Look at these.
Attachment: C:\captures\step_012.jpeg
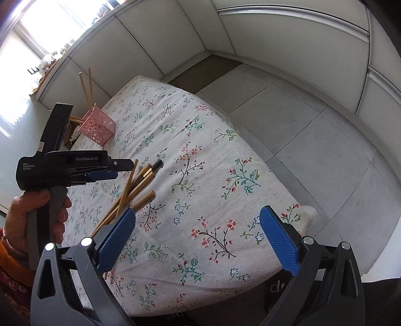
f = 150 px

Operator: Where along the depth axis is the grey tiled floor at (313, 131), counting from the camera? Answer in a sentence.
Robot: Seen from the camera, the grey tiled floor at (313, 131) lies at a depth of 17.7 inches.
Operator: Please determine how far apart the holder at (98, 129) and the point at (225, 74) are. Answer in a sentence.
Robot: The holder at (98, 129) and the point at (225, 74) are 31.5 inches apart.
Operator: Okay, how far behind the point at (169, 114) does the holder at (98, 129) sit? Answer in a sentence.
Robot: In this image, the holder at (98, 129) is behind the point at (169, 114) by roughly 2.6 inches.
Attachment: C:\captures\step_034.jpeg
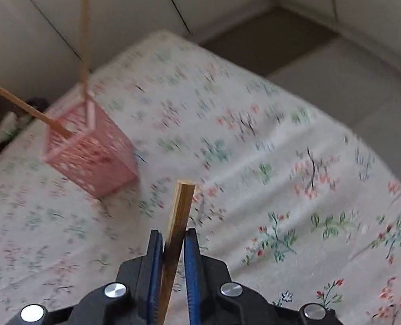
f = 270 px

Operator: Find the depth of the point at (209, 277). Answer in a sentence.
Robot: From where the picture was taken, the point at (209, 277) is about 3.5 inches away.
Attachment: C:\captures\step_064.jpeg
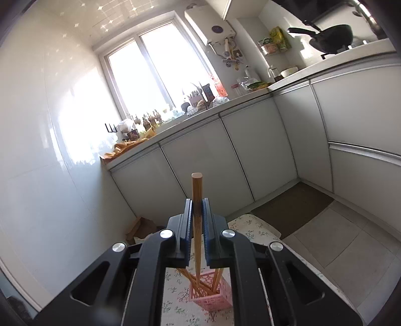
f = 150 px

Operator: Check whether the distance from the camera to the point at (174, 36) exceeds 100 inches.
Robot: No
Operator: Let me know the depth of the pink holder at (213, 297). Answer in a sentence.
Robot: The image puts the pink holder at (213, 297) at a depth of 8.9 inches.
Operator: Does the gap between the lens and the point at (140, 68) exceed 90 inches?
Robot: No
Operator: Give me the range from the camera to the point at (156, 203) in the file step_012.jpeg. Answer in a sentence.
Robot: The point at (156, 203) in the file step_012.jpeg is at a depth of 8.5 inches.
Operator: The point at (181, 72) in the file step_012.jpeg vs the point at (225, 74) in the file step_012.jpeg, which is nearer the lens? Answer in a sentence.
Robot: Between the point at (181, 72) in the file step_012.jpeg and the point at (225, 74) in the file step_012.jpeg, the lens is nearest to the point at (225, 74) in the file step_012.jpeg.
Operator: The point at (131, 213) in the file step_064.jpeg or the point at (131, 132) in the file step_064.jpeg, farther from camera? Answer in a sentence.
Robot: As for the point at (131, 213) in the file step_064.jpeg and the point at (131, 132) in the file step_064.jpeg, the farther away is the point at (131, 132) in the file step_064.jpeg.
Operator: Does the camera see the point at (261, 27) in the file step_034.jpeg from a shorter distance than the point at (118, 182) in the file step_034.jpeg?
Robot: No
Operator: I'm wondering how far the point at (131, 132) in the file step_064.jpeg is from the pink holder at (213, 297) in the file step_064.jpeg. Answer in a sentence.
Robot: The segment joining the pink holder at (213, 297) in the file step_064.jpeg and the point at (131, 132) in the file step_064.jpeg has a length of 58.5 inches.
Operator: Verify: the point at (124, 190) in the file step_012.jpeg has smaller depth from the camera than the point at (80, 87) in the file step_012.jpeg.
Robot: Yes
